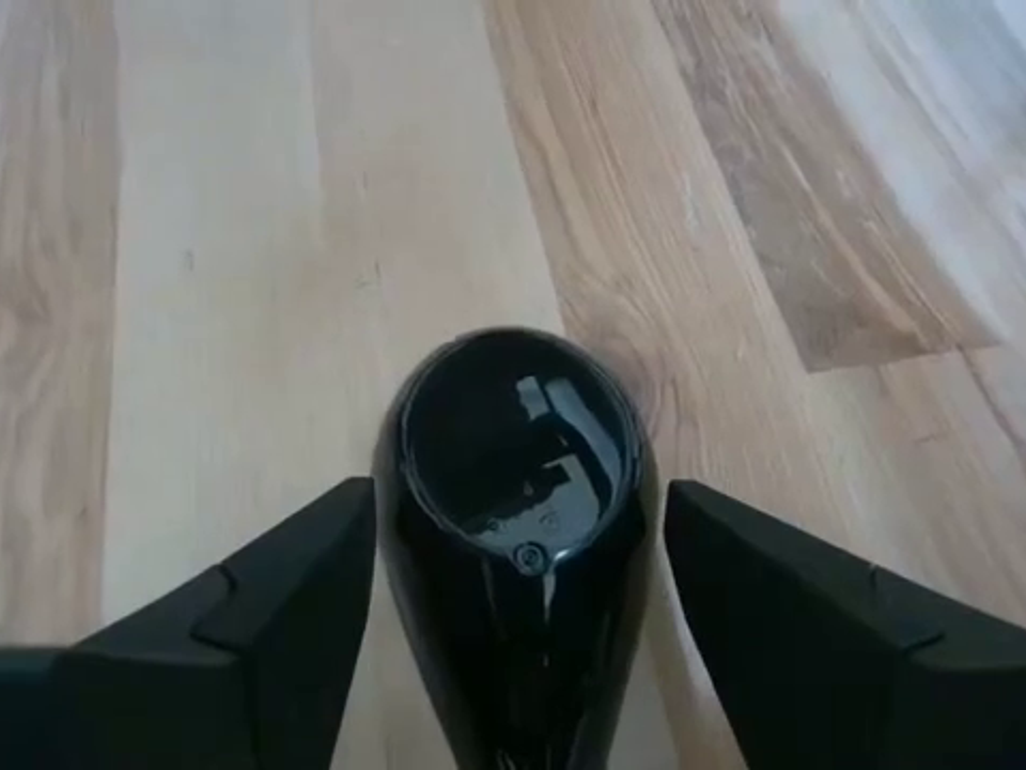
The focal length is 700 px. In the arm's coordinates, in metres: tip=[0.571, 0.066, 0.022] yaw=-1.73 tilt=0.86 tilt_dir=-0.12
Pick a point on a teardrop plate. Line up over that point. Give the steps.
Teardrop plate: pixel (516, 463)
Spot straight below the gripper: (523, 503)
Offset right in the picture ≈ -0.002 m
Offset up in the picture ≈ 0.004 m
Picture right, in the arm's axes = (cos(yaw), sin(yaw)) = (cos(-1.73), sin(-1.73)) = (-0.159, -0.987)
Picture up, in the arm's axes = (-sin(yaw), cos(yaw)) = (0.987, -0.159)
Move = offset right × picture right + offset up × picture up = -0.002 × (-0.159, -0.987) + 0.004 × (0.987, -0.159) = (0.004, 0.001) m
New position = tip + move = (0.571, 0.066) + (0.004, 0.001) = (0.575, 0.067) m
Distance to move = √(0.004² + 0.001²) = 0.004 m
Lined up before moving (within 0.02 m)? 0.004 < 0.02, so yes
